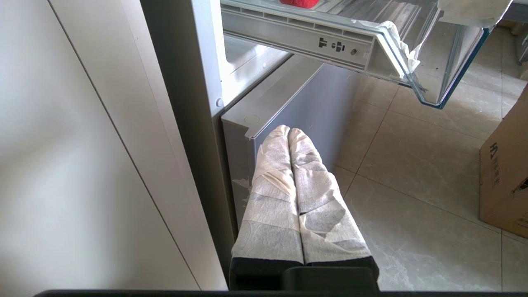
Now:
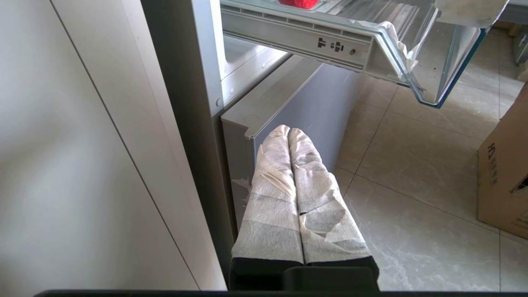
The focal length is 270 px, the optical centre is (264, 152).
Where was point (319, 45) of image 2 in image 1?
[320, 45]
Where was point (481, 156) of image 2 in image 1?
[483, 156]
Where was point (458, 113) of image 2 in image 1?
[460, 112]
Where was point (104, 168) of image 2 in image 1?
[103, 169]
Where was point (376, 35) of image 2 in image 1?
[377, 35]
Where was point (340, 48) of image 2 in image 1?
[342, 48]
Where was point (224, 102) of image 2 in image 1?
[224, 102]
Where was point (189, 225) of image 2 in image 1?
[190, 225]
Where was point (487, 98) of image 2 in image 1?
[489, 97]
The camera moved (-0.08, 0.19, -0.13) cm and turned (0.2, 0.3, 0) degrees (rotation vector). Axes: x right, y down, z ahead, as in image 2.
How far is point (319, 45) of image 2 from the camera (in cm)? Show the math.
In image 1: (320, 45)
Lens distortion: small
With the camera's turn undone = (320, 45) rotated by (-0.2, -0.3, 0) degrees = (318, 46)
Shift in x = 318 - 319 = -1 px, too small to triangulate
Depth by eye ≈ 27.4 cm
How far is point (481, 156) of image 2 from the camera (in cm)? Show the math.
In image 1: (483, 156)
Lens distortion: small
With the camera's turn undone = (483, 156) rotated by (-0.2, -0.3, 0) degrees = (481, 157)
Shift in y = 157 - 156 = 1 px, too small to triangulate
Depth by eye ≈ 125.0 cm
